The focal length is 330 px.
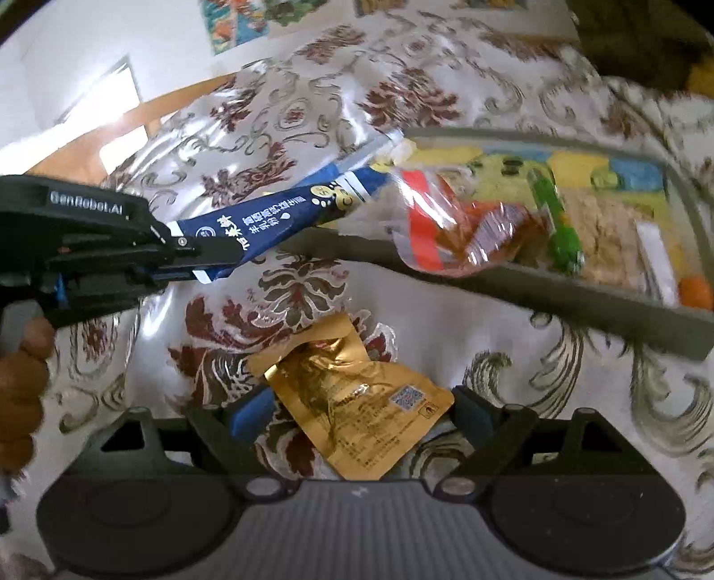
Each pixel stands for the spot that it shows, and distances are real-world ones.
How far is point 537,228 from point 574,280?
0.142 ft

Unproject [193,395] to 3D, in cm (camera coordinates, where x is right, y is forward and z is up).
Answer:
(-9.5, 16.7, -6.0)

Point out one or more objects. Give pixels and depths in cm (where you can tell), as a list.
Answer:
- green stick [558,222]: 15.5 cm
- pale cracker pack [599,235]: 16.1 cm
- blue sachet [285,218]: 21.3 cm
- clear red packet [451,222]
- crumpled gold packet [357,401]: 13.7 cm

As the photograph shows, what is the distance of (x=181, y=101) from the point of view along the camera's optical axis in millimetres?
638

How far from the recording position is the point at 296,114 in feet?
1.59

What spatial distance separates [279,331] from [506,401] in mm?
143

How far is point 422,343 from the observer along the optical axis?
0.565 feet

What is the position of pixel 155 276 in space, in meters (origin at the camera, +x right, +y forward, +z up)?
(-0.108, 0.155, 0.009)

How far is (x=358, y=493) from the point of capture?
0.171 feet

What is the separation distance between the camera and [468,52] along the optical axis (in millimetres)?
462

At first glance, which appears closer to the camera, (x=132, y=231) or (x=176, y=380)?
(x=132, y=231)

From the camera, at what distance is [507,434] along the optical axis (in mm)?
71

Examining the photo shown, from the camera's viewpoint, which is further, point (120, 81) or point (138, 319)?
point (120, 81)

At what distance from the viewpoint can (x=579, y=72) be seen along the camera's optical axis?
0.43 metres

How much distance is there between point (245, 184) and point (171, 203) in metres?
0.10

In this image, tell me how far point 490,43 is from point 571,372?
0.62 m

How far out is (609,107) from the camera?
361 millimetres

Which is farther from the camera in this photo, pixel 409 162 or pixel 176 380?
pixel 409 162
